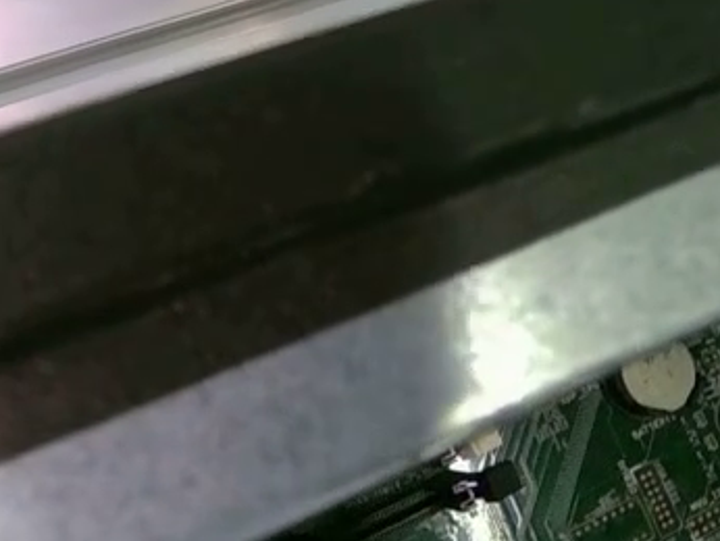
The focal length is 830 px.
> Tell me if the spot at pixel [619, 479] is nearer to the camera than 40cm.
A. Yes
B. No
A
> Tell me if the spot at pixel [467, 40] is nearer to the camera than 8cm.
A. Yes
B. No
A
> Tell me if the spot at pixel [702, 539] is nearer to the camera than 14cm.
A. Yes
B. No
B
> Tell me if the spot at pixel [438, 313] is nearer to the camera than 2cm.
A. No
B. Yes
A
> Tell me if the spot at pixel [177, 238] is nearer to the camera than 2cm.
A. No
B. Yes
A
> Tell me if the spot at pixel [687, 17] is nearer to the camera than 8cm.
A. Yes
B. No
A
